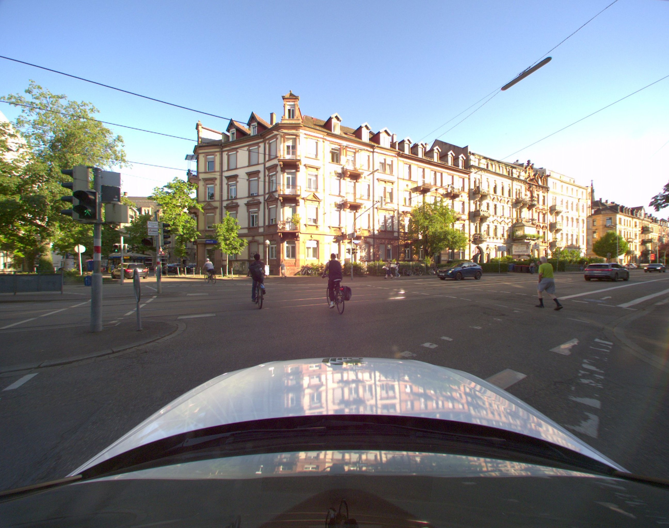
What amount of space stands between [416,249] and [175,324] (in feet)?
94.3

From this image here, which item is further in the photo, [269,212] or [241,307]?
[269,212]

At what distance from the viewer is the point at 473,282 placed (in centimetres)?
1944

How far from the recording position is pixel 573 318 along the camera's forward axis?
7198mm

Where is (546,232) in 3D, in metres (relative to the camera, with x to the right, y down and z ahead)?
(42.61, -6.05, 51.35)

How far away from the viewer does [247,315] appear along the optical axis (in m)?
6.65

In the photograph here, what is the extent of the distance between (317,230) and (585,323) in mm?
23251

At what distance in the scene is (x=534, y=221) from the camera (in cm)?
4898

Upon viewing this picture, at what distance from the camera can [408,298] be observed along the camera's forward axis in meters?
10.1

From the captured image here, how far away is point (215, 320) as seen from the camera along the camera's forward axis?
20.0 feet

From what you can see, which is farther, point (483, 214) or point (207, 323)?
point (483, 214)

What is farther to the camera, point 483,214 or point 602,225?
point 602,225

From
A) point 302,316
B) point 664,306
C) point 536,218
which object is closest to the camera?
point 302,316

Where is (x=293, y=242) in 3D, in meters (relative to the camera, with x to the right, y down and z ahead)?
(-4.96, -2.16, 27.12)

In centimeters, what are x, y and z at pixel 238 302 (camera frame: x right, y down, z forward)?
(-378, 147, 938)

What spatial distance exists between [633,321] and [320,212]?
76.9 feet

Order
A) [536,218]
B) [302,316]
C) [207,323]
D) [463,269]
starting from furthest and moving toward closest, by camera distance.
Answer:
[536,218], [463,269], [302,316], [207,323]

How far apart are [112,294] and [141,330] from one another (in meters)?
8.55

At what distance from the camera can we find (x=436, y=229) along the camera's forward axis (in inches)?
1123

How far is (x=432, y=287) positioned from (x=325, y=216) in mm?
15891

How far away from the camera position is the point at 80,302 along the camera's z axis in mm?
9203

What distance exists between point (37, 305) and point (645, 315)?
19524 millimetres

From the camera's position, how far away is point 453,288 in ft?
49.2
